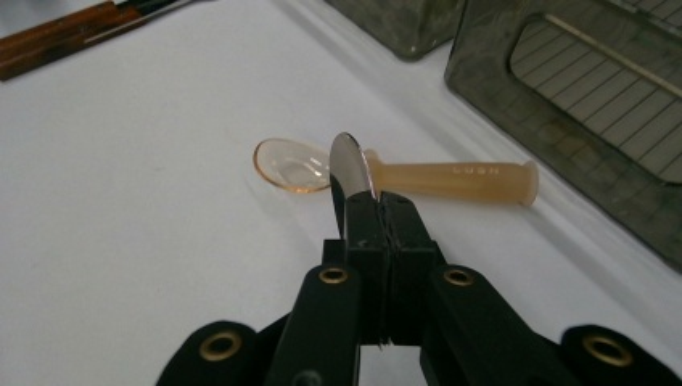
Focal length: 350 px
(1) How far does the translucent orange plastic spoon at pixel <449, 182> sit from the spot at <79, 214>? In millimeters, please.
Solution: 181
(2) How far does the spot at <402, 185> sit from the spot at <370, 34>? In millimeters, please.
Solution: 118
(3) How far does the spot at <388, 293> sit from the spot at <509, 36>? In millimeters, please.
Solution: 131
